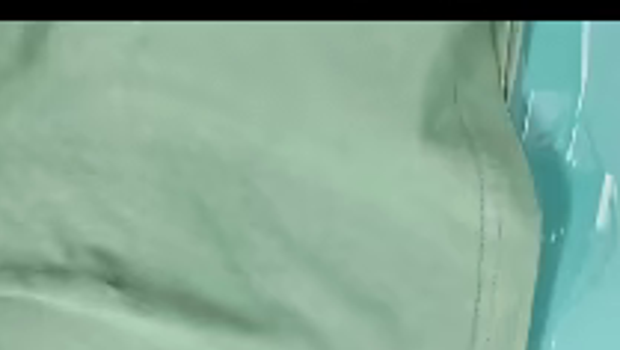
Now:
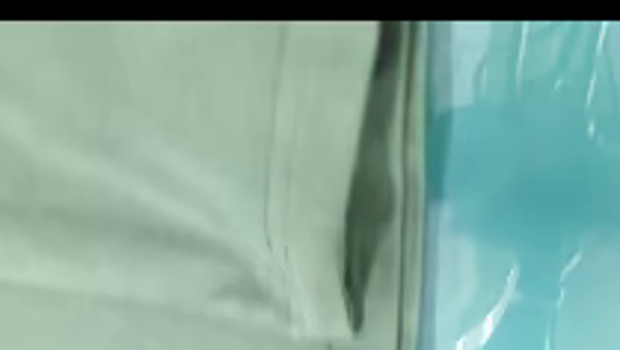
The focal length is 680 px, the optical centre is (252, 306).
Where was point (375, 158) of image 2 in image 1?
out of view
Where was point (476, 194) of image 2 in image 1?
out of view
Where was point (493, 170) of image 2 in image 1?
out of view
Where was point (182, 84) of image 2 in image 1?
out of view
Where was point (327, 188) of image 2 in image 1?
out of view
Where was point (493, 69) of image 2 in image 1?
out of view
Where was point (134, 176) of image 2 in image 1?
out of view
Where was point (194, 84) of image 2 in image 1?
out of view
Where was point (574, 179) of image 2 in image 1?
out of view
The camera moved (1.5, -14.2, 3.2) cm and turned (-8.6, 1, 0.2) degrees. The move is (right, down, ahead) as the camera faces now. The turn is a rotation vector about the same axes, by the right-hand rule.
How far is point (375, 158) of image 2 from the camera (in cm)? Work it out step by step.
Match in image 1: out of view, so can't triangulate
Depth by eye ≈ 18.0 cm
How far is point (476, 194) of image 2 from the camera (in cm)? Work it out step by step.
Match in image 1: out of view, so can't triangulate
Depth by eye ≈ 18.1 cm
